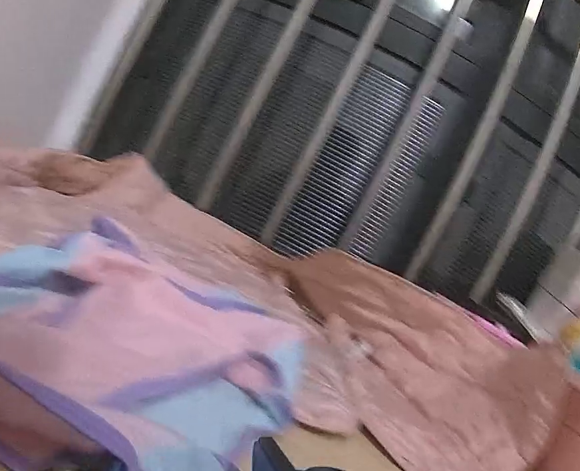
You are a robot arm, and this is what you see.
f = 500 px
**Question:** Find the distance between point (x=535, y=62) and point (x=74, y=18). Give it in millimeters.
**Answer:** 930 mm

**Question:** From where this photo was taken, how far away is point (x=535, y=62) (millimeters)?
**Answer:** 913 mm

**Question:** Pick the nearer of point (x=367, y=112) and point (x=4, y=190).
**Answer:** point (x=4, y=190)

